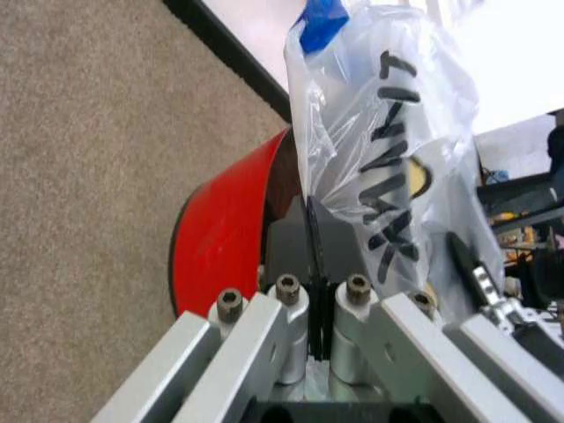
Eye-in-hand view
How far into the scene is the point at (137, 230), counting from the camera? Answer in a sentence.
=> The depth of the point at (137, 230) is 382 millimeters.
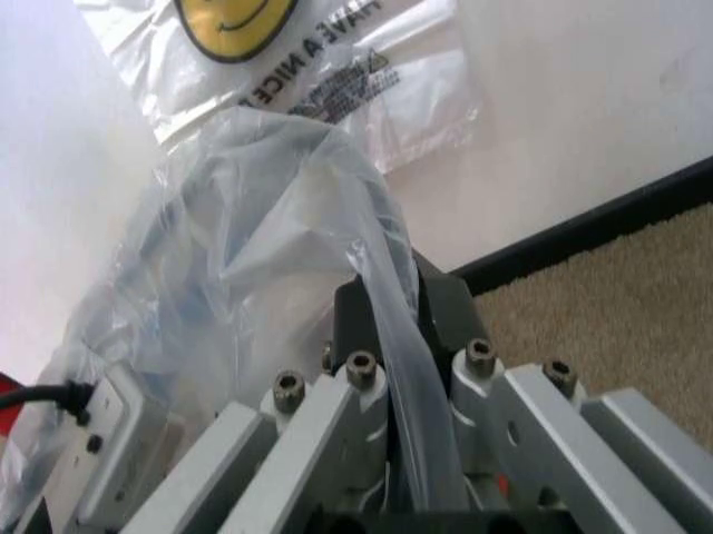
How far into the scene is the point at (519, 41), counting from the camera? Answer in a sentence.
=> The depth of the point at (519, 41) is 345 millimeters.
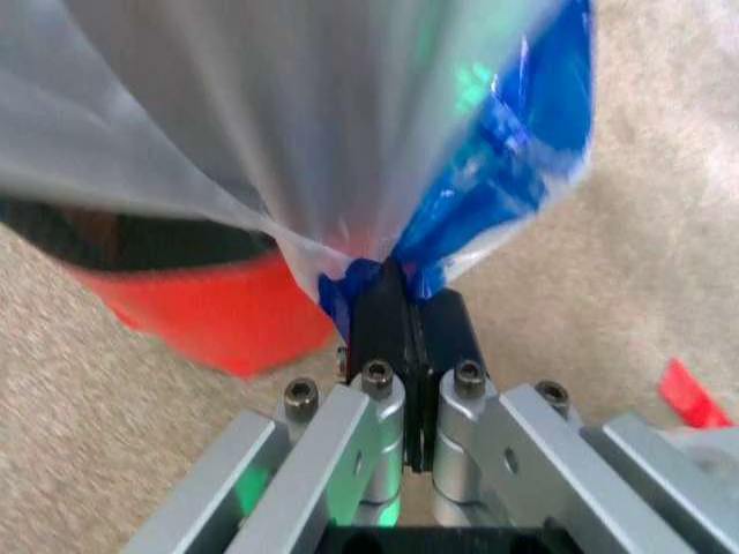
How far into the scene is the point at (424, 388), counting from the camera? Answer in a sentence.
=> The depth of the point at (424, 388) is 97 millimeters.
